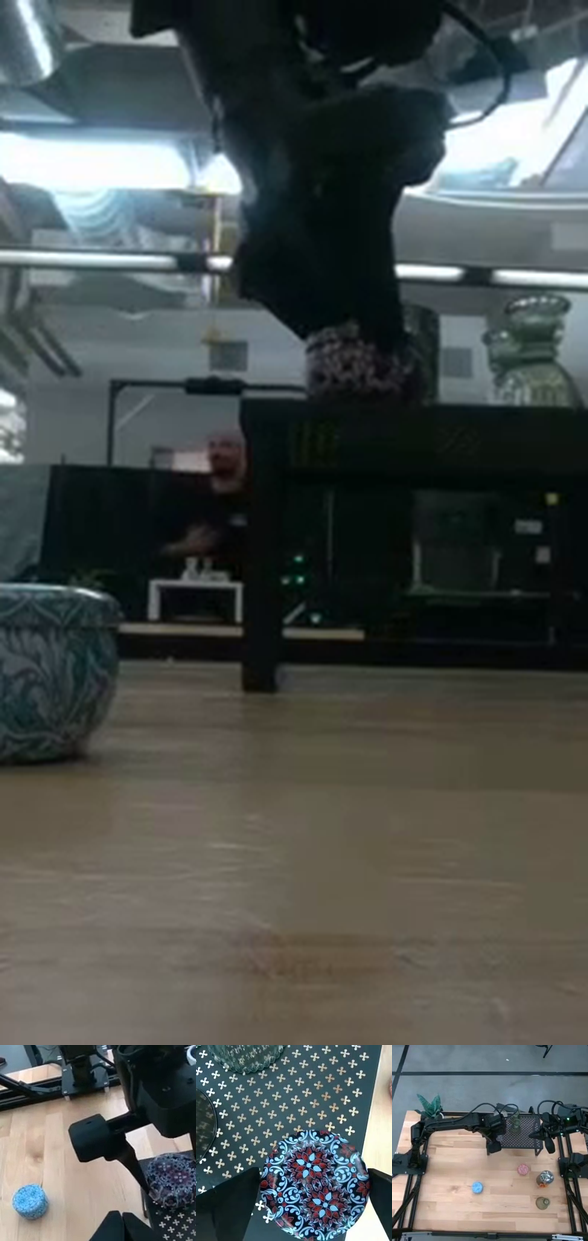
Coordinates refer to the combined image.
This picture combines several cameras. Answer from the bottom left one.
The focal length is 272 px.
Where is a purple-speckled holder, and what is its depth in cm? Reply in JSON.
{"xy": [173, 1179], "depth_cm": 31.9}
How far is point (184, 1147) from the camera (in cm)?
55.2
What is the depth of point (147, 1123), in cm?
26.2
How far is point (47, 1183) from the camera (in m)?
0.564
